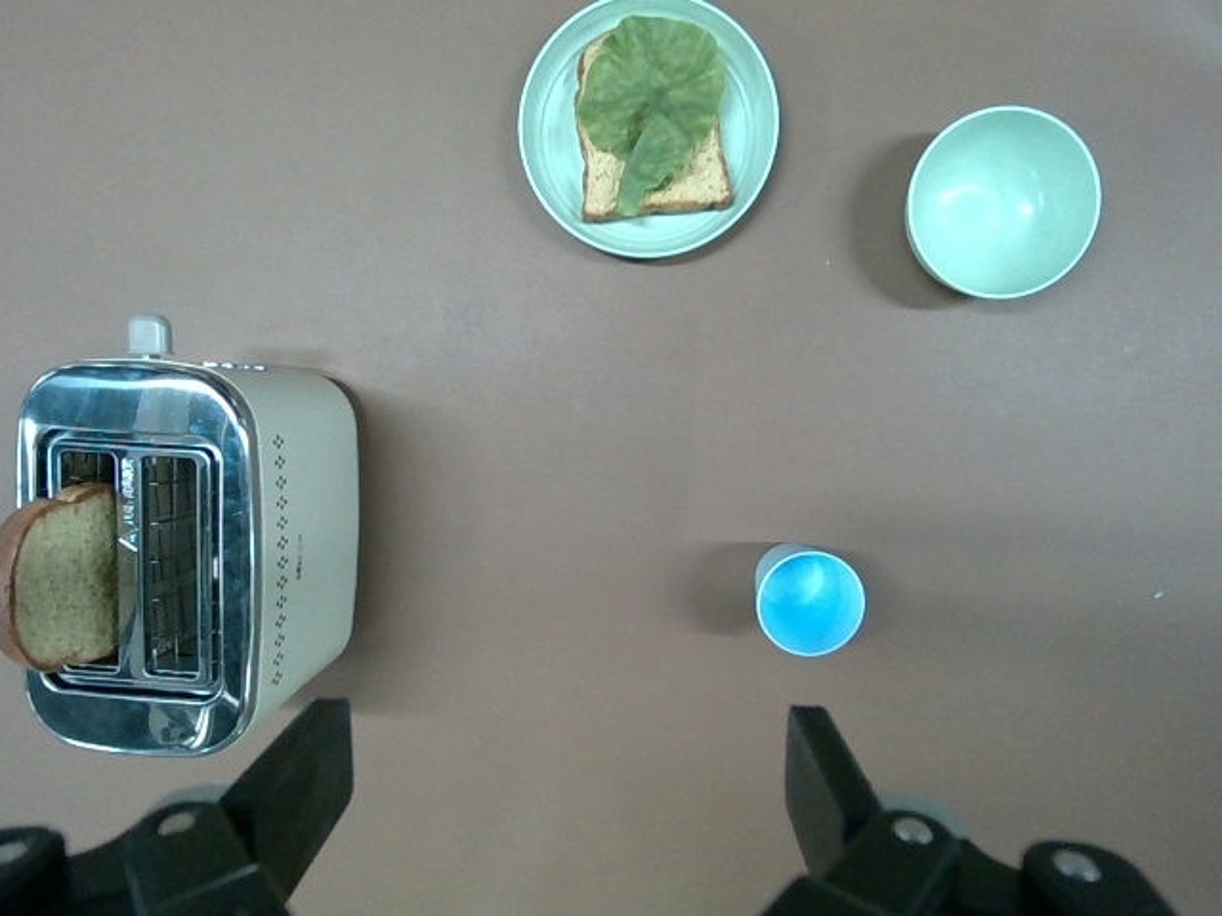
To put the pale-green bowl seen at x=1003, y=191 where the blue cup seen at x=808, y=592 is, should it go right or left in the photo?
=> left
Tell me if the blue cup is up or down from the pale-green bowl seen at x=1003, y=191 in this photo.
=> down
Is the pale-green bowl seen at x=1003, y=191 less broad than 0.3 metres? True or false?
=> true
